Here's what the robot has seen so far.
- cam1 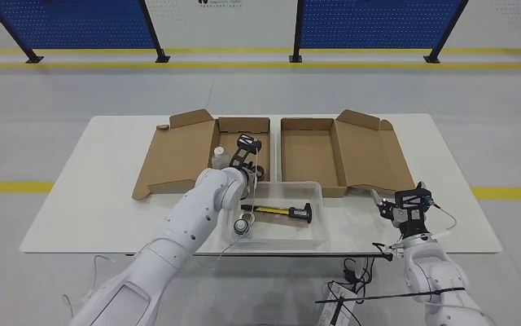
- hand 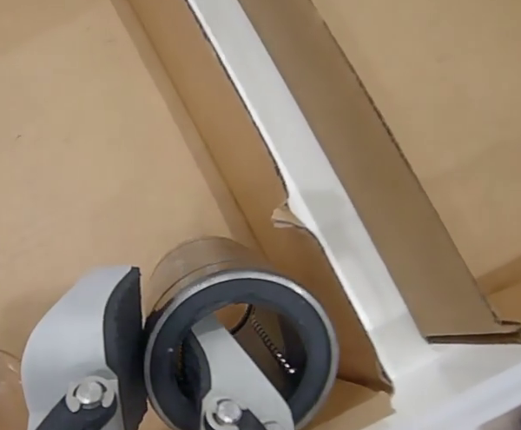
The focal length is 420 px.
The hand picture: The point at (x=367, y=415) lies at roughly 13.8 cm from the camera.
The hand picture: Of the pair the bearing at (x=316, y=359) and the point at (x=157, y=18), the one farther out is the point at (x=157, y=18).
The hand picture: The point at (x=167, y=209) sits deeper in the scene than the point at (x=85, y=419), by 13.4 cm.
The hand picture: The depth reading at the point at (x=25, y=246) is 19.7 cm.
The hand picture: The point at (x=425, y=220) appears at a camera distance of 16.5 cm.
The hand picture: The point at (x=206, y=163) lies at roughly 22.0 cm from the camera.
